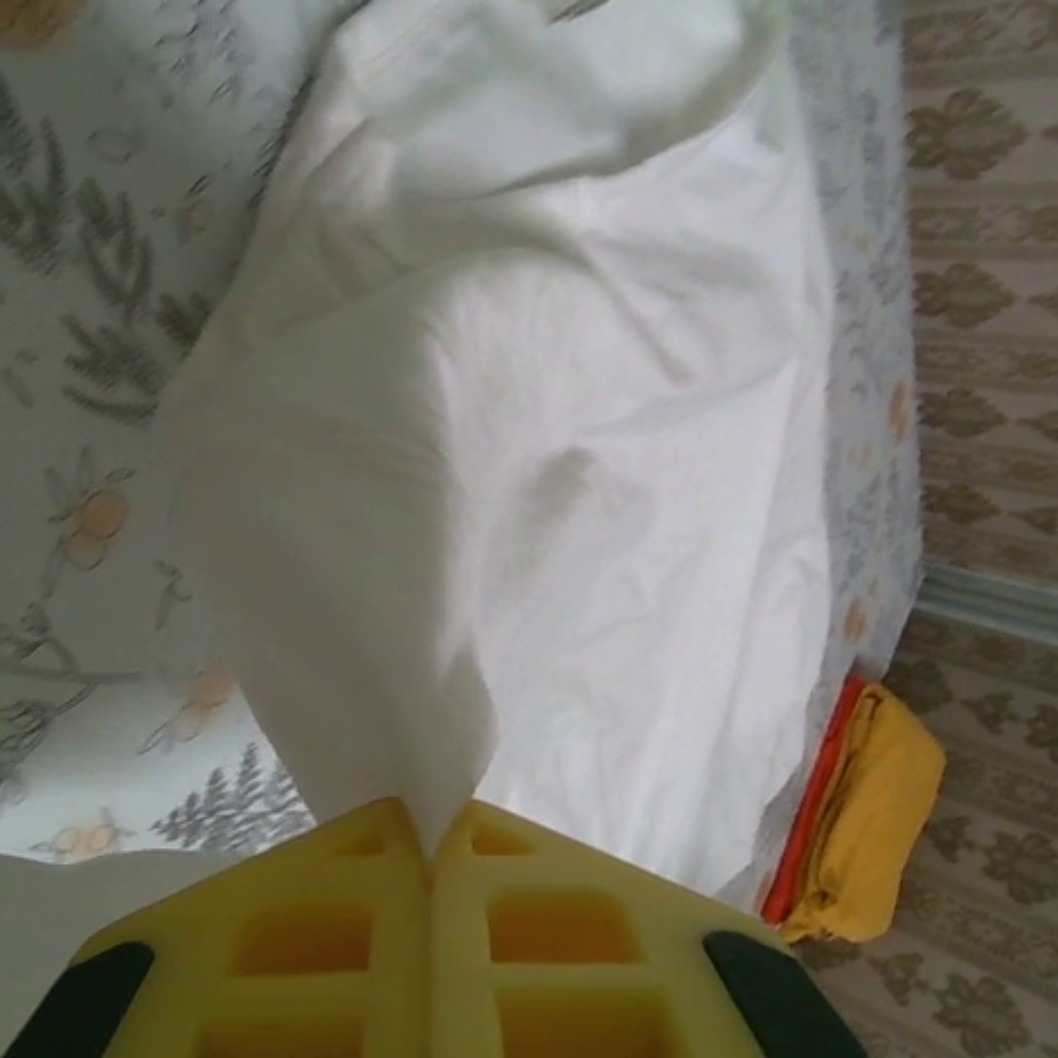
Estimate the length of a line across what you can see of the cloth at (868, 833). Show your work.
Actual size ~ 20.0 cm
Edge pixels: (835, 934), (909, 712)
Apparent size = sqrt((909 - 835)**2 + (934 - 712)**2) = 234 px
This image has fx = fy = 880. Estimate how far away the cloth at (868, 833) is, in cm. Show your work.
Depth = focal length * actual size / apparent size = 880 * 20.0 / 234 = 75.2 cm
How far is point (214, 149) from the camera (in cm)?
18.9
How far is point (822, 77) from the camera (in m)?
0.426
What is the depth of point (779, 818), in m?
0.697
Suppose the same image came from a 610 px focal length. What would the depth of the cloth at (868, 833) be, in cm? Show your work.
Depth = focal length * actual size / apparent size = 610 * 20.0 / 234 = 52.1 cm
